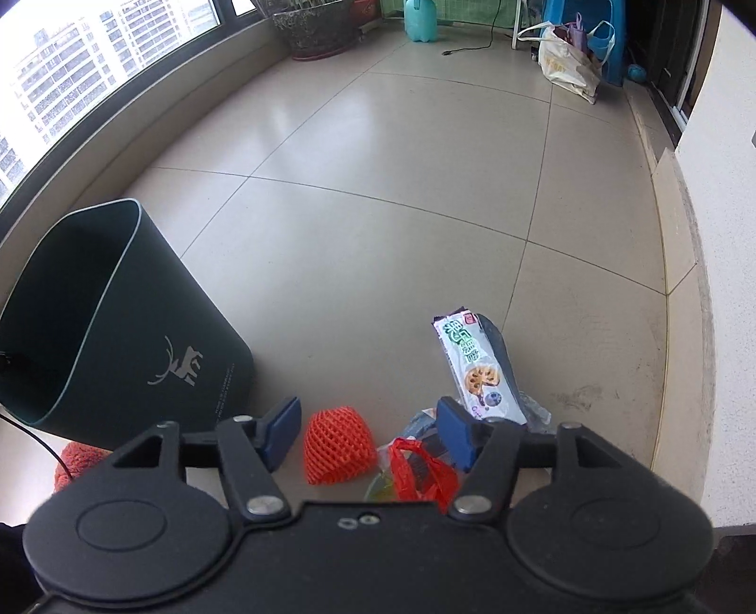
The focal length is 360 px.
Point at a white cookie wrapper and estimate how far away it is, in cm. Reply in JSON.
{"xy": [478, 369], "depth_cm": 36.1}
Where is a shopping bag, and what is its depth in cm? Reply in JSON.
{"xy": [566, 66], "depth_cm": 71.5}
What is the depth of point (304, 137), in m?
0.750
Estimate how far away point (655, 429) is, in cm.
35.3
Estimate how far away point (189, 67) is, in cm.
83.5
